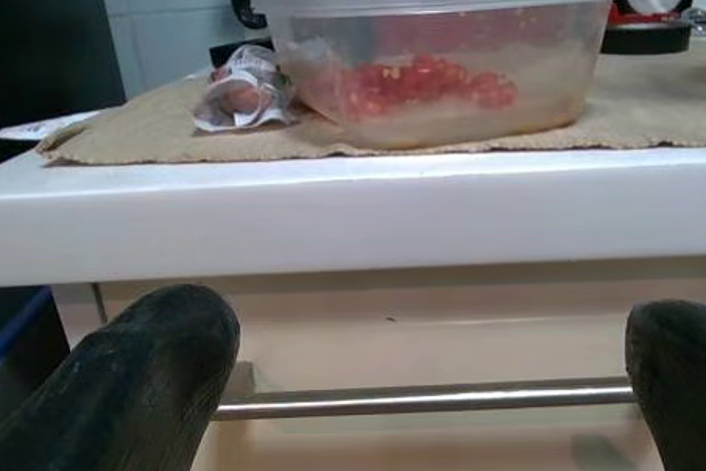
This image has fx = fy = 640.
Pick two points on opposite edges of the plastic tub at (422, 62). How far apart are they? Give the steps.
Physical size: about 13.5 cm
Endpoints: (284, 70), (597, 53)
Apparent size = sqrt((597 - 284)^2 + (70 - 53)^2) = 313 px
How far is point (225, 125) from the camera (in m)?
0.29
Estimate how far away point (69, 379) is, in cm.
6.8
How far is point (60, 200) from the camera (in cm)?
23.3
